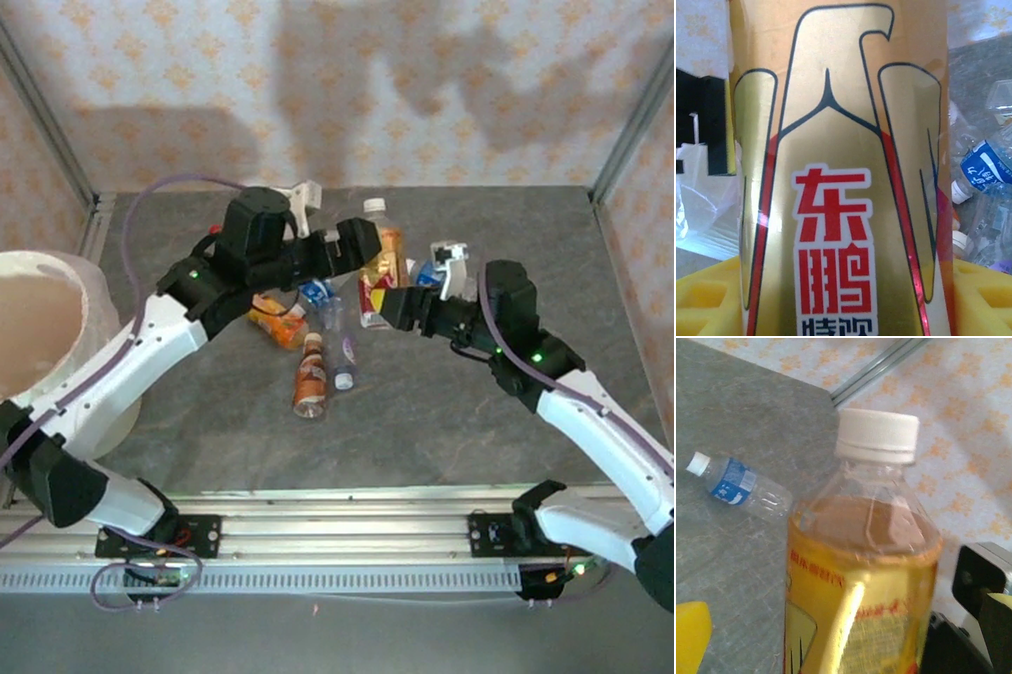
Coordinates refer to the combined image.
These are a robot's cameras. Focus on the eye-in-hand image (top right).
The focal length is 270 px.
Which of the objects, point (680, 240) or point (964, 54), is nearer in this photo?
point (680, 240)

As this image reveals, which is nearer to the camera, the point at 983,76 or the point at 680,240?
the point at 680,240

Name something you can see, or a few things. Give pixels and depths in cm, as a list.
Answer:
- gold-labelled bottle (844, 175): 5.7 cm

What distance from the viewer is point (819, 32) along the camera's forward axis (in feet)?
0.190

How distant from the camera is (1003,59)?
48.6 centimetres

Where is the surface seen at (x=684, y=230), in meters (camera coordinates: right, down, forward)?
(-0.245, 0.096, 0.426)

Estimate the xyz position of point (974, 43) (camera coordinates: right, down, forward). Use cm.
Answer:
(27.9, -26.6, 56.8)

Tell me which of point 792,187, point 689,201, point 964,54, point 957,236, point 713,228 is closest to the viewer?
point 792,187

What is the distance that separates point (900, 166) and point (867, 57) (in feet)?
0.078

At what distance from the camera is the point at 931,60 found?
0.060 m

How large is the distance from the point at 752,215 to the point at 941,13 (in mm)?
62

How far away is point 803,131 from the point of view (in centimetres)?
5.7

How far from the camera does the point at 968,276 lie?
2.89 inches

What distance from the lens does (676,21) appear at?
1.978 ft

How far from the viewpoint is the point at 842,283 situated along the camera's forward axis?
55mm

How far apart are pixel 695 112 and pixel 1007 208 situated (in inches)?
13.59

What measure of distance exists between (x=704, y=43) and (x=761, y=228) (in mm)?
722

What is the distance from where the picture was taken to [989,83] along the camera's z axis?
47.9cm
